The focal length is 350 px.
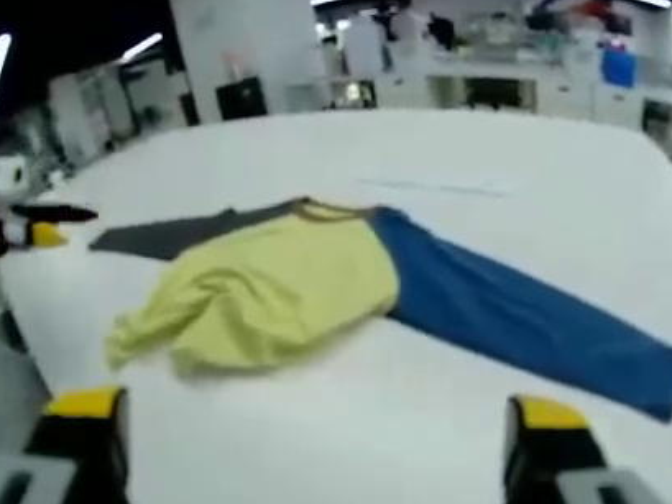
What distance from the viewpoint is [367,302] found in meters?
0.34

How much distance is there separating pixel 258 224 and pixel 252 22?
2695mm

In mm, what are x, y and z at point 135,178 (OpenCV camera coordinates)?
(-668, -243, 994)

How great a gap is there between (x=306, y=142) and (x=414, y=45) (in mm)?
1856

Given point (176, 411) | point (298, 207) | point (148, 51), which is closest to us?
point (176, 411)

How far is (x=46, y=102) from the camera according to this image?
3512mm

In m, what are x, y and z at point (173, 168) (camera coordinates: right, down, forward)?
(-0.514, -0.263, 0.983)

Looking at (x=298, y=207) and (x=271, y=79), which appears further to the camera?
(x=271, y=79)

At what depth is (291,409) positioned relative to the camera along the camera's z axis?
0.856 feet

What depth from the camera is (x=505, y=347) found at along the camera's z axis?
10.81 inches

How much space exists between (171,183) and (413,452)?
0.87 meters

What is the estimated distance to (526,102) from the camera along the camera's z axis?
249.7 centimetres

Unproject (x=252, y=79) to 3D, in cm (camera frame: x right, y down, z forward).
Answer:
(-69.0, -145.0, 257.8)

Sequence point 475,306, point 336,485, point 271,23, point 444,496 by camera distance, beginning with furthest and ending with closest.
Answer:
point 271,23, point 475,306, point 336,485, point 444,496

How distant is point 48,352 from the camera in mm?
334

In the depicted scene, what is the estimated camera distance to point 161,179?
0.89 meters

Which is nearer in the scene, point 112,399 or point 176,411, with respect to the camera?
point 112,399

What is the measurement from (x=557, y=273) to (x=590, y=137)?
639mm

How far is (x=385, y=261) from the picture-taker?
402 millimetres

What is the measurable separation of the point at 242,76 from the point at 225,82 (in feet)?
0.71

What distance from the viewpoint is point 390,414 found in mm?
245

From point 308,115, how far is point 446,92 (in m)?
1.80
